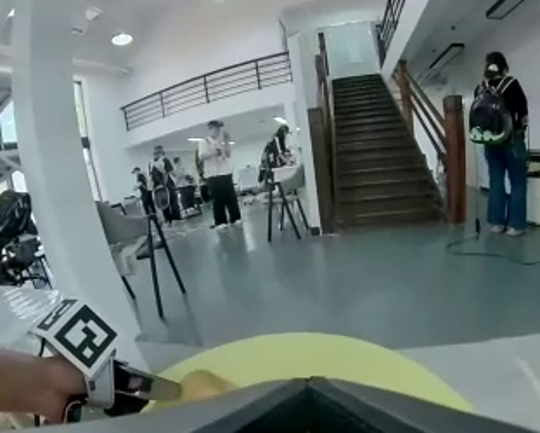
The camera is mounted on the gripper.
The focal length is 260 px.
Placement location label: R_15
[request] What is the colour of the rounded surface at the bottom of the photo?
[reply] Yellow
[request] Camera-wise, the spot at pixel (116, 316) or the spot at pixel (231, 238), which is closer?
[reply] the spot at pixel (116, 316)
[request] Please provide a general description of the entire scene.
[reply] The photo shows a bright indoor space with white walls, a smooth floor and a dark flight of steps leading to an upper level with a railing. Several people are standing in the room, and some chairs are visible. In the foreground, there is a rounded yellow surface and a device bearing a black and white square marker.
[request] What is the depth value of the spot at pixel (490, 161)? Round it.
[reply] 177 cm
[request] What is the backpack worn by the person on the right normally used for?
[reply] It is normally used for carrying personal belongings on one's back.
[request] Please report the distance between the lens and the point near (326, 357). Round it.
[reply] 44 cm
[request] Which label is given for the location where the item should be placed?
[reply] R_15
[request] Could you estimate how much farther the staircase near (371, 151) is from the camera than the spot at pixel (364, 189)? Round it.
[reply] 47 cm
